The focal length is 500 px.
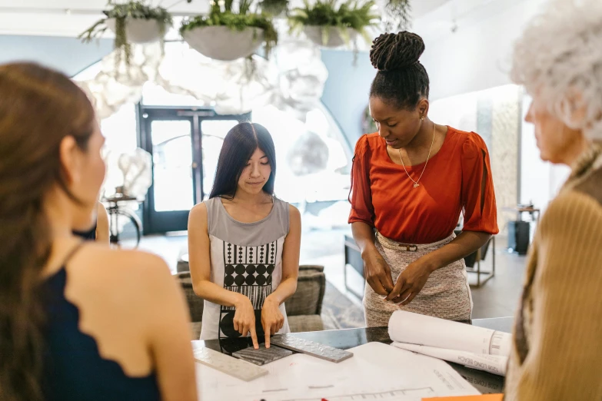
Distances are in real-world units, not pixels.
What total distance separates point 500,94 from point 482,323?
5689 mm

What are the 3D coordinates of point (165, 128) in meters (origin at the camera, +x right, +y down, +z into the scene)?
(-2.60, -1.38, 9.53)

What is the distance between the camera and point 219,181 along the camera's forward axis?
200 centimetres

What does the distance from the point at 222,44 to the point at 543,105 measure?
2.47m

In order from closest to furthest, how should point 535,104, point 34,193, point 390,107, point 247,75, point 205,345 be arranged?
1. point 34,193
2. point 535,104
3. point 205,345
4. point 390,107
5. point 247,75

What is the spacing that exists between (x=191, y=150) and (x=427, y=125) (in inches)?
326

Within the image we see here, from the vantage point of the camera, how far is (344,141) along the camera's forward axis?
986cm

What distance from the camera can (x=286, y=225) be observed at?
2041 mm

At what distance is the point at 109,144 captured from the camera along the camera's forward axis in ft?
28.6

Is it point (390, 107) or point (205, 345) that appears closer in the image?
point (205, 345)

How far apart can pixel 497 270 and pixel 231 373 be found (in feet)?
17.9

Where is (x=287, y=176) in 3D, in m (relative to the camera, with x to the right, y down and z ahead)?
(-0.26, -0.48, 9.93)

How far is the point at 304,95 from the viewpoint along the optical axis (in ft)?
15.1

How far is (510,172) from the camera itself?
655 cm

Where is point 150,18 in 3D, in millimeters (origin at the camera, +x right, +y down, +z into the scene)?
(-973, -1174, 3207)

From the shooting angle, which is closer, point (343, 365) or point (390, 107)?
point (343, 365)

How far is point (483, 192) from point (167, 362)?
4.77 ft

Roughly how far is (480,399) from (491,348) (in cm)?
22

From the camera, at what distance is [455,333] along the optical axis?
4.55 ft

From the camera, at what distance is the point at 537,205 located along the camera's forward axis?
20.2ft

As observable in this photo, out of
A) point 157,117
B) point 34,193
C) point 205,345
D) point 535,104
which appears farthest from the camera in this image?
point 157,117

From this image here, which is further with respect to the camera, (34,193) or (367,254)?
(367,254)

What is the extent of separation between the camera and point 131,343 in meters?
0.64
